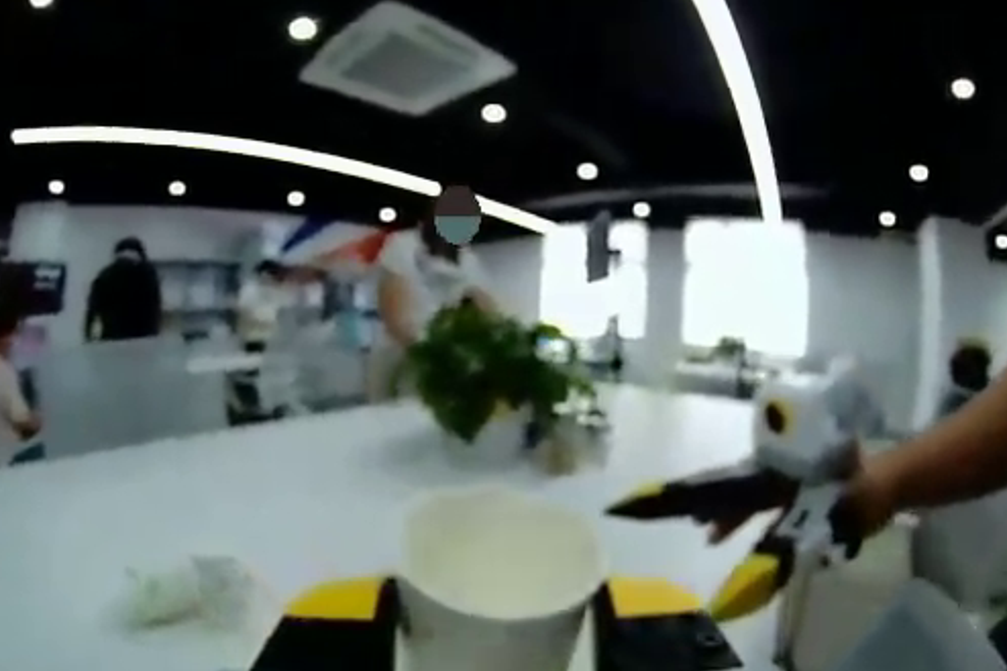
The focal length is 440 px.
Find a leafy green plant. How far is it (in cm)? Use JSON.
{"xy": [475, 366], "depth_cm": 74.5}
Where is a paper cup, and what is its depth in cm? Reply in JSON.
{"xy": [500, 580], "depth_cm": 9.6}
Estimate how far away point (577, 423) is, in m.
0.804
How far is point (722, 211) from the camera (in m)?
4.471
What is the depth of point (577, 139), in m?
3.627
